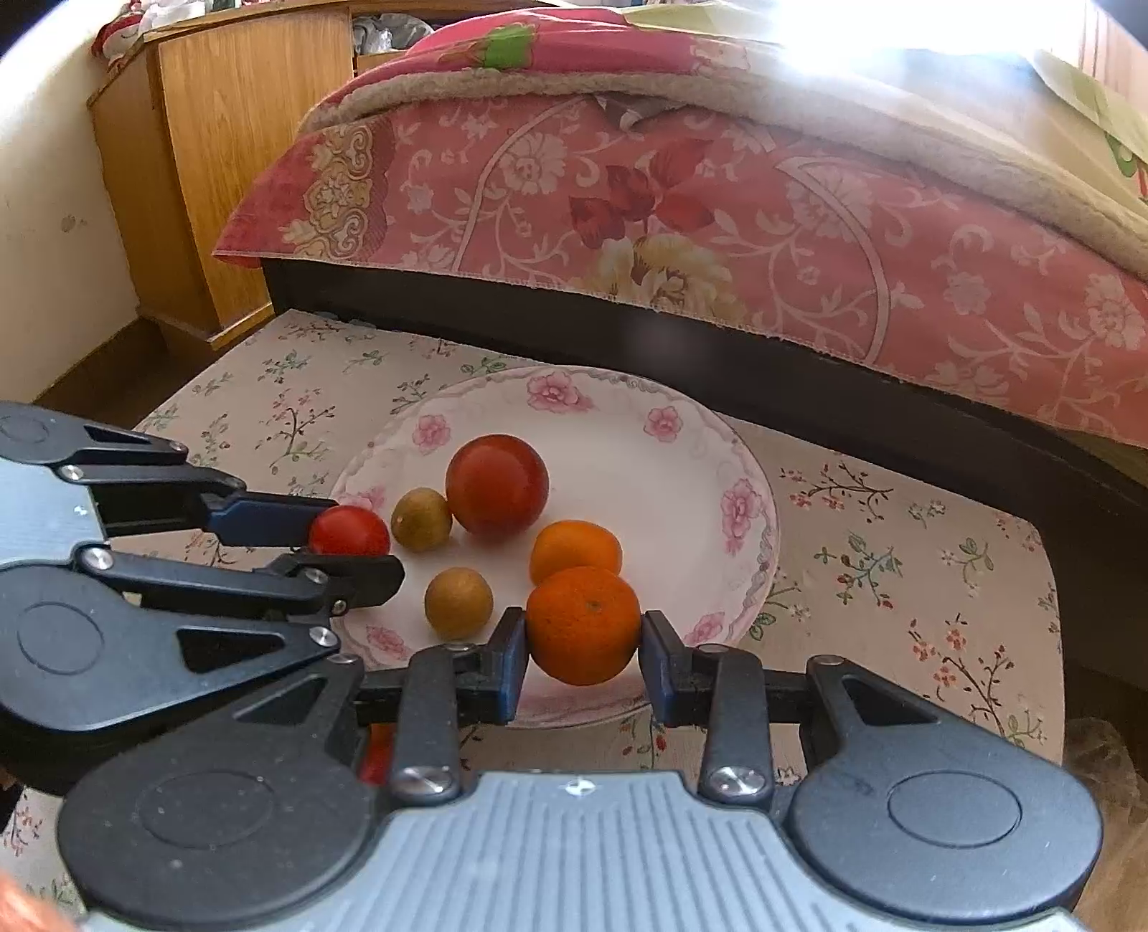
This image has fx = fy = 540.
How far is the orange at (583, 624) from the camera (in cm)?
14.1
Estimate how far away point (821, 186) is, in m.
0.200
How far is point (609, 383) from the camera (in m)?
0.259
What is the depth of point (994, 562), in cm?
20.5
